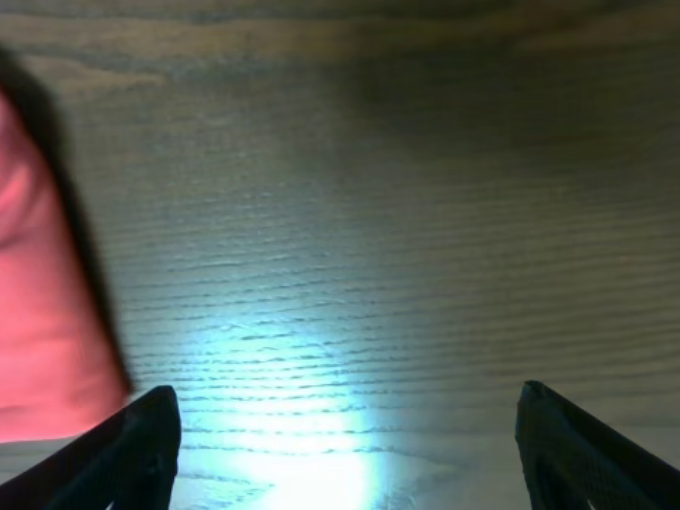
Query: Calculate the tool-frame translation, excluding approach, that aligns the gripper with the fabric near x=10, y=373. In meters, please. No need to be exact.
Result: Go 0.14 m to the left and 0.06 m down.
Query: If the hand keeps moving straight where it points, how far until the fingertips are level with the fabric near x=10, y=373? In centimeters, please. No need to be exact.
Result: 8 cm forward.
